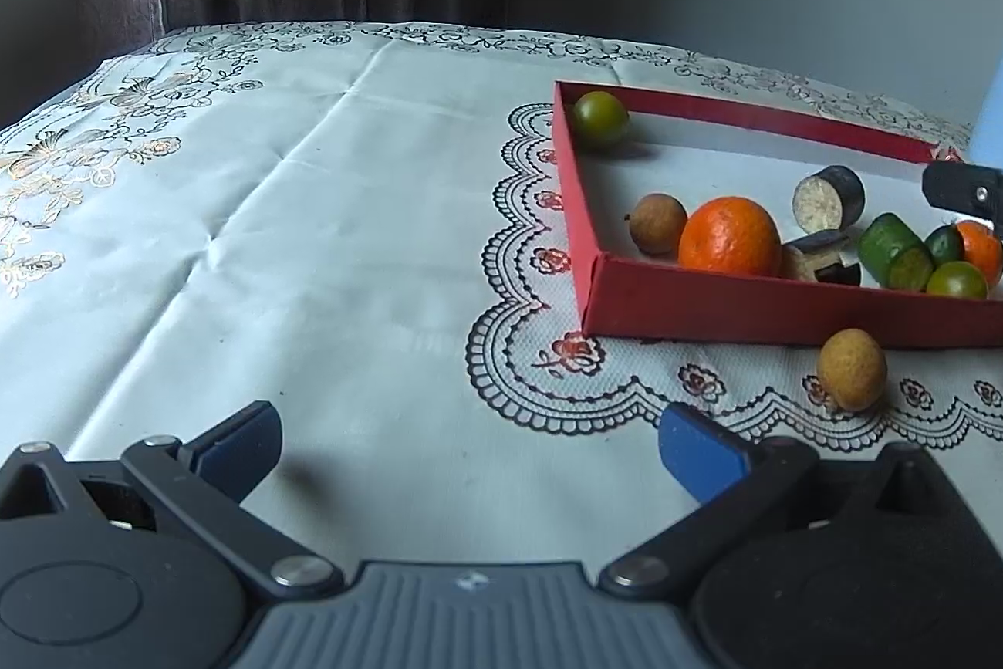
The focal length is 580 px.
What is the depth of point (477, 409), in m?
0.174
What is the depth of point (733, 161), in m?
0.330
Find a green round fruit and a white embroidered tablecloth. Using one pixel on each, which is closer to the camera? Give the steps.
Green round fruit: at (599, 116), depth ≈ 30.9 cm
White embroidered tablecloth: at (219, 242), depth ≈ 23.4 cm
Compare the depths: 23.4 < 30.9
Closer to the camera: white embroidered tablecloth
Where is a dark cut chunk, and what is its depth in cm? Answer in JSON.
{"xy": [829, 197], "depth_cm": 25.0}
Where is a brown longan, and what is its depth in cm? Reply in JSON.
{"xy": [659, 223], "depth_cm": 23.1}
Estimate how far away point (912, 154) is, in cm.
33.2
